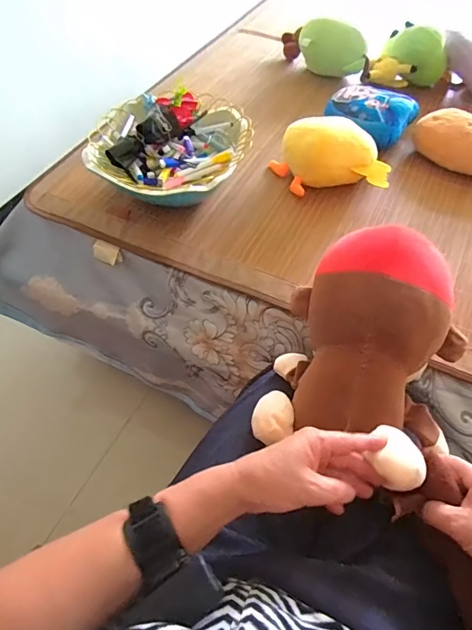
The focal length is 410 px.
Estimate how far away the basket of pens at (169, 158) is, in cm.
76.1
